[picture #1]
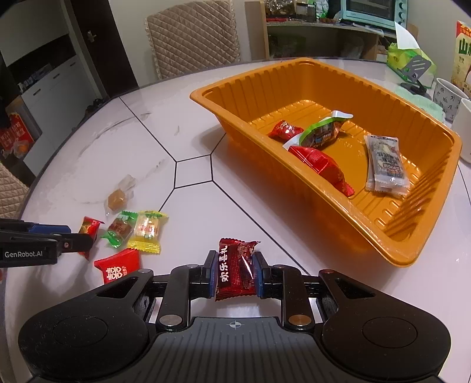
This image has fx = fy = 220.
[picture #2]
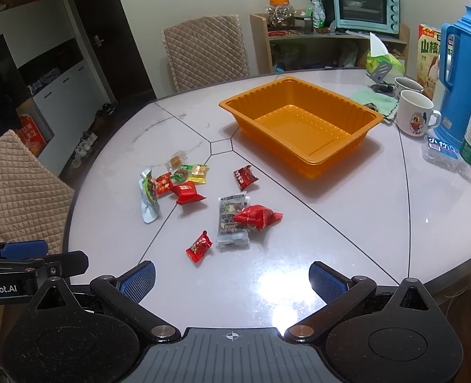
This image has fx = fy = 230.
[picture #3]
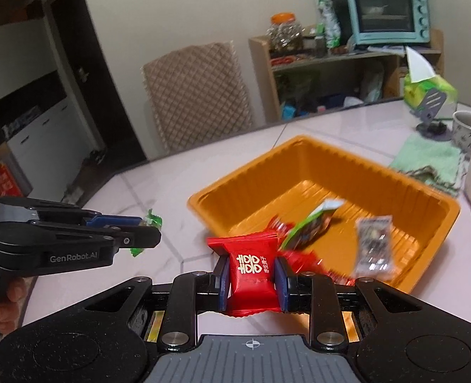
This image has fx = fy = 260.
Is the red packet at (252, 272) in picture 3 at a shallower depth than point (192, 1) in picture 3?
yes
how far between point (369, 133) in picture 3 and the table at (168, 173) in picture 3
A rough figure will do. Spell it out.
four hundred forty-two millimetres
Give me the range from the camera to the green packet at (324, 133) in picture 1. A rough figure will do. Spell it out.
two hundred twenty-seven millimetres
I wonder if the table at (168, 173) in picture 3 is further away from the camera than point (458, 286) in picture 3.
yes
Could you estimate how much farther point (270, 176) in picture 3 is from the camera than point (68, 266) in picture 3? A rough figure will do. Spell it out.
two hundred seventy-three millimetres
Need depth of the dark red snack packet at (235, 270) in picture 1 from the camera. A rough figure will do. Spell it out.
one hundred thirty-one millimetres
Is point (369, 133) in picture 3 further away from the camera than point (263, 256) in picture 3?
yes
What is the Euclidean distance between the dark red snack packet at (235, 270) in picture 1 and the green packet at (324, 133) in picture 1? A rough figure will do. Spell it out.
one hundred eighty-five millimetres
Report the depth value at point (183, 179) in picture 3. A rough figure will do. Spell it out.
five hundred thirty-five millimetres
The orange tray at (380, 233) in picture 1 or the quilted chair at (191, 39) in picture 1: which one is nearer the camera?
the orange tray
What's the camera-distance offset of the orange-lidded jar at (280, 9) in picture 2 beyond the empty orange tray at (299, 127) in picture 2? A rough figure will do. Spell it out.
five hundred twenty-six millimetres
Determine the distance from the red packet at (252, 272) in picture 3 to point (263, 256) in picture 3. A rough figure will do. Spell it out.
fourteen millimetres
